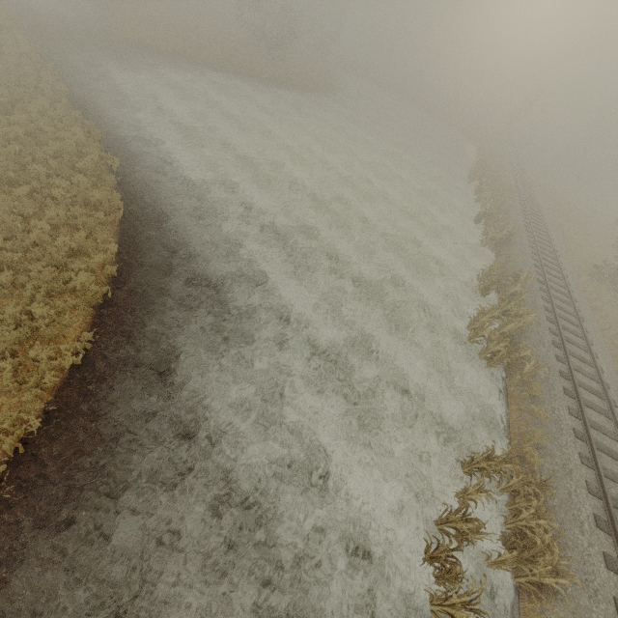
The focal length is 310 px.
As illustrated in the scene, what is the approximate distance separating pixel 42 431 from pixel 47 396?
2.74ft

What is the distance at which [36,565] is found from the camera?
5.59 metres

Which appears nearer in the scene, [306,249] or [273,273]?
[273,273]

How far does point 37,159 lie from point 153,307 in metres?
8.86

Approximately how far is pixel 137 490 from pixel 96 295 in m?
5.50

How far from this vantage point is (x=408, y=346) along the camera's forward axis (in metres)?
12.8

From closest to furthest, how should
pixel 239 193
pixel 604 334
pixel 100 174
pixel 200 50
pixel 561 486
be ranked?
pixel 561 486
pixel 100 174
pixel 239 193
pixel 604 334
pixel 200 50

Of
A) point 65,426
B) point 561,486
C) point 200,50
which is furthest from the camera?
point 200,50

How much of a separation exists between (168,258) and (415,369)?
33.9ft

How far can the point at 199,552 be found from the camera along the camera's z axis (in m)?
6.45

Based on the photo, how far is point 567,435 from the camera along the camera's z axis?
1092cm

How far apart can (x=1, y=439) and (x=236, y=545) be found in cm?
540

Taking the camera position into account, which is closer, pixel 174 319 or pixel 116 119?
pixel 174 319

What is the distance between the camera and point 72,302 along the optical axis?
885 centimetres

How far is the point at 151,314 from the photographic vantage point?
9.74 meters

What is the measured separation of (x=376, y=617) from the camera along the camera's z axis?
6715 millimetres

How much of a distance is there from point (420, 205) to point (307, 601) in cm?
2388

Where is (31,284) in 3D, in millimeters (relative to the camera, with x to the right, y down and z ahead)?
(-7819, -694, 8703)

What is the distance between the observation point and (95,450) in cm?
698

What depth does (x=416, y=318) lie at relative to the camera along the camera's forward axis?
1417 centimetres

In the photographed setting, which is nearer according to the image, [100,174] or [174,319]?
[174,319]
